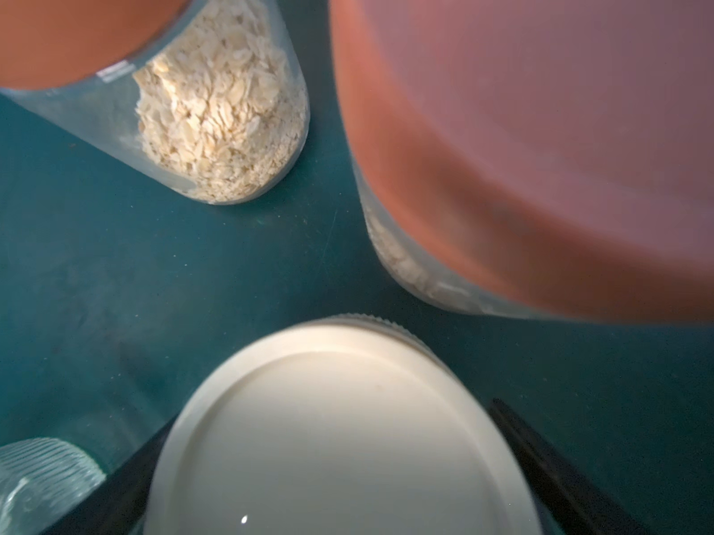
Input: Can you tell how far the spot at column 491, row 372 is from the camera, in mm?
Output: I'd estimate 131 millimeters.
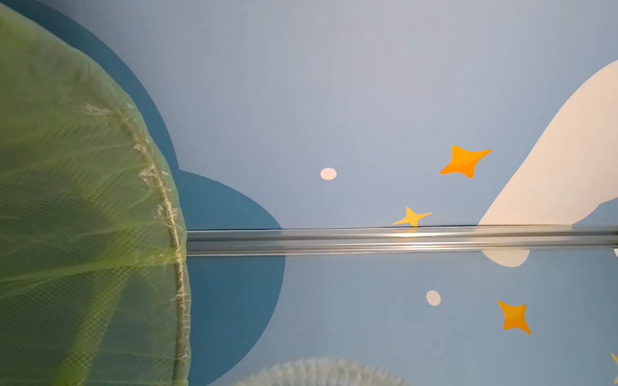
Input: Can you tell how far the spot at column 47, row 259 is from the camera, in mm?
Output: I'd estimate 236 millimeters.
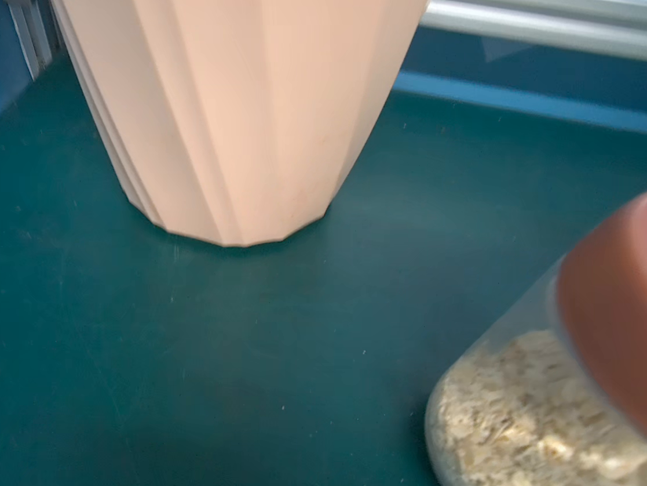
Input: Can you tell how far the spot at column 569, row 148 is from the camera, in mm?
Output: I'd estimate 382 millimeters.
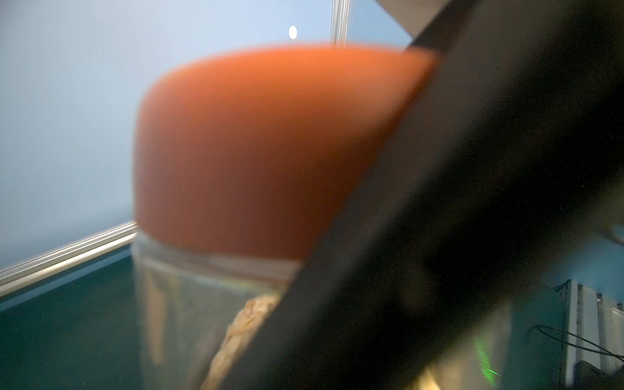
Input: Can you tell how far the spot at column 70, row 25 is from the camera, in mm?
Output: I'd estimate 305 millimeters.
